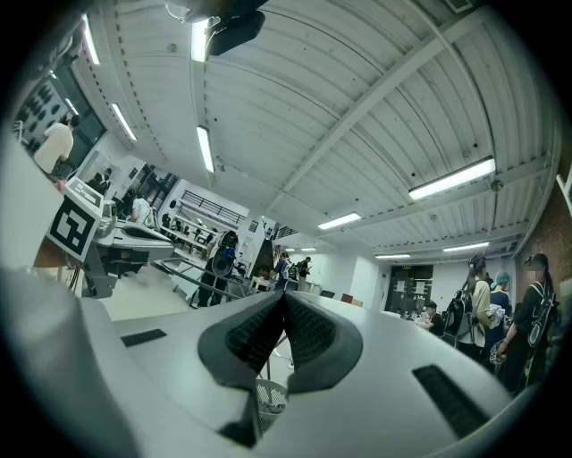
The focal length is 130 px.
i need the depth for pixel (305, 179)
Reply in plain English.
The estimated depth of pixel (305, 179) from the camera is 251.3 centimeters.

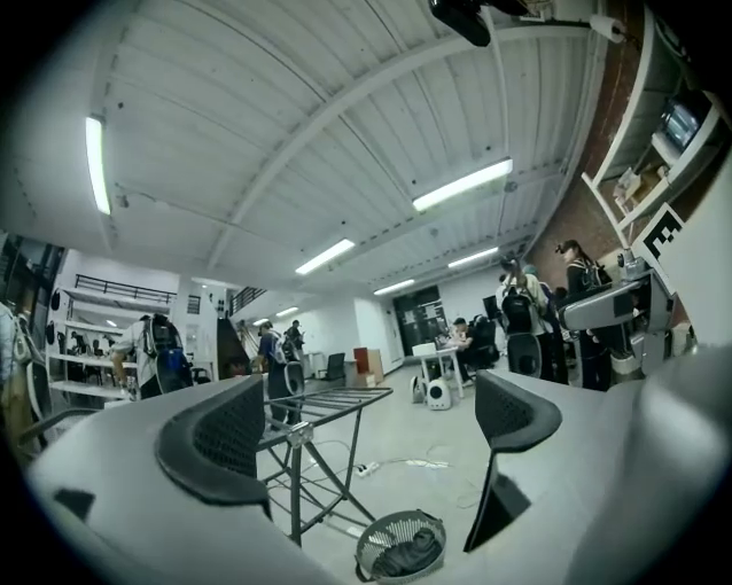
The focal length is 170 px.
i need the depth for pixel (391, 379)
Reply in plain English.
The estimated depth of pixel (391, 379) from the camera is 446.3 centimeters.

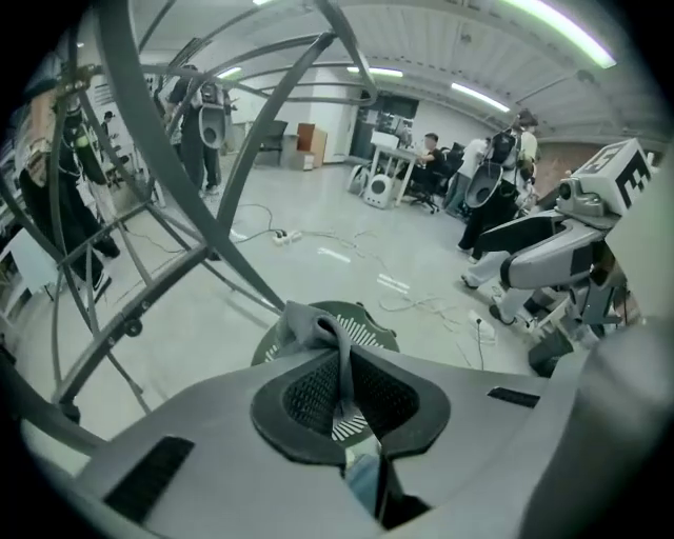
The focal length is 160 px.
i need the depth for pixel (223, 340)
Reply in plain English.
The estimated depth of pixel (223, 340) from the camera is 53.5 centimeters.

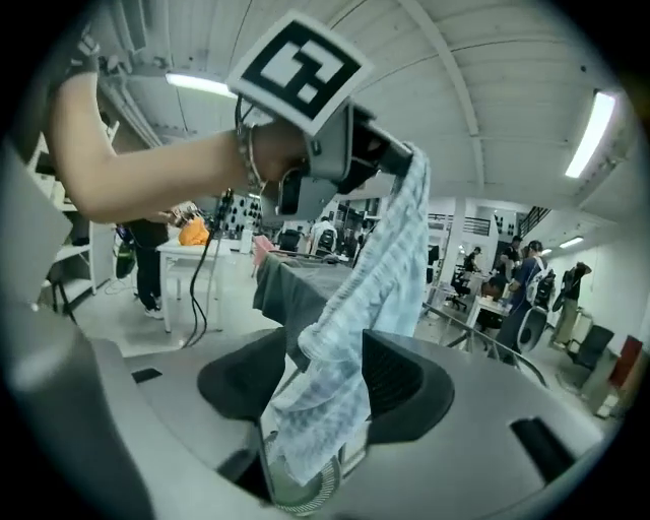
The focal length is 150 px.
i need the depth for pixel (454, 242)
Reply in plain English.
The estimated depth of pixel (454, 242) from the camera is 253.1 centimeters.

